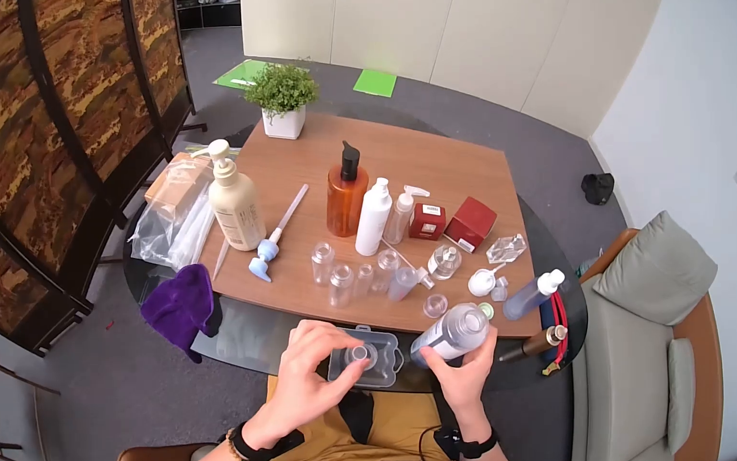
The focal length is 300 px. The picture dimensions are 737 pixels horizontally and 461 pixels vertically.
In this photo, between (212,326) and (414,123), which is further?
(414,123)

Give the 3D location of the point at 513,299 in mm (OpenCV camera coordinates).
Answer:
(279, 136, 510)

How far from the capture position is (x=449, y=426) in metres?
0.396

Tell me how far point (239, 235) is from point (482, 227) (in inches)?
18.27

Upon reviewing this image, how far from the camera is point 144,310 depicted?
42.9 centimetres

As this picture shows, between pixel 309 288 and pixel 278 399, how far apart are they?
23.5cm

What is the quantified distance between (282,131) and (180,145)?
127.7 cm

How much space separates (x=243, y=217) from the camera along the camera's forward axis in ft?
1.443

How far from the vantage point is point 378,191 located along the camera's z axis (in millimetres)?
437

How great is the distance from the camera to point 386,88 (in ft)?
7.656

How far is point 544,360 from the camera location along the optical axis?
498 mm

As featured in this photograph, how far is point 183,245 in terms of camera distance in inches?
19.27

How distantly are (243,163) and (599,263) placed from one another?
134.2 centimetres

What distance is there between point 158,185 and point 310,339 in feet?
1.631

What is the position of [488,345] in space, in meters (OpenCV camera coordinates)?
(0.168, 0.163, 0.368)

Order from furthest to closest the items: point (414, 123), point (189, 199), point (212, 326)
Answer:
point (414, 123), point (189, 199), point (212, 326)

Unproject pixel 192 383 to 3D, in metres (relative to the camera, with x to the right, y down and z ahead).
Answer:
(-0.637, 0.570, 0.827)

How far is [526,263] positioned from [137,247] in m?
0.844

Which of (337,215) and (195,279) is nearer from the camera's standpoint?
(195,279)

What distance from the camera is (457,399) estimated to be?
0.344 meters

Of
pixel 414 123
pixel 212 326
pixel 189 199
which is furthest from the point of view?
pixel 414 123

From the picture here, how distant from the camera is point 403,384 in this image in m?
0.523
